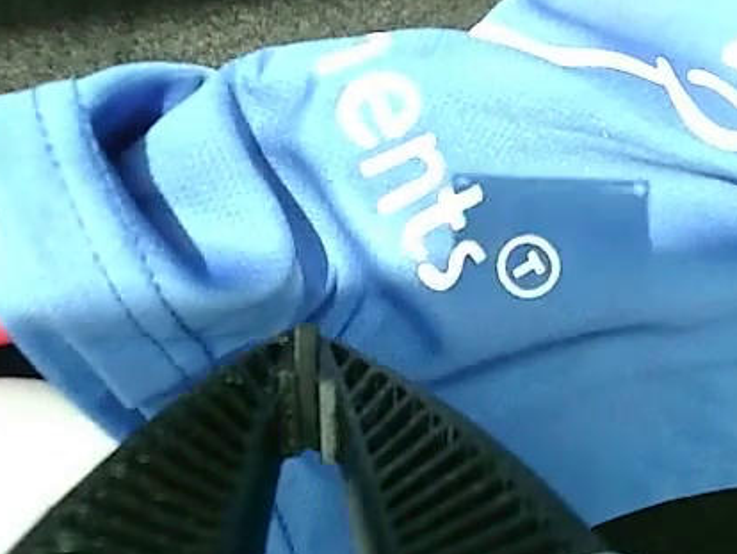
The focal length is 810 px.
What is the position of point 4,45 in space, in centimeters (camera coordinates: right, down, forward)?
(-6.9, -4.4, 15.4)

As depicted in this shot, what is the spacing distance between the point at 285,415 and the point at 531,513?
1.62 inches

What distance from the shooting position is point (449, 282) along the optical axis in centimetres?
14.3

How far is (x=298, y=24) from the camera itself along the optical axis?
152 millimetres

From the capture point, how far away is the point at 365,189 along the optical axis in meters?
0.14

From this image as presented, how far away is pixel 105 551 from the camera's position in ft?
0.28

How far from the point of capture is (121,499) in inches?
3.63

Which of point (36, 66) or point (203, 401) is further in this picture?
point (36, 66)

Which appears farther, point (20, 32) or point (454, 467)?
point (20, 32)

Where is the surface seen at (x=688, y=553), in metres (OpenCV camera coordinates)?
(0.077, 0.067, 0.198)

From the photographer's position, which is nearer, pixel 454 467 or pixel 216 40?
pixel 454 467

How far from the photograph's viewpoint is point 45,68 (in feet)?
0.51

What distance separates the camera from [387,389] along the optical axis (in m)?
0.11

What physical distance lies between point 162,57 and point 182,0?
0.037ft

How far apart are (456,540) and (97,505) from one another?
39 mm

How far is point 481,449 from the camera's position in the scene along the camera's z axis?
10.2 cm
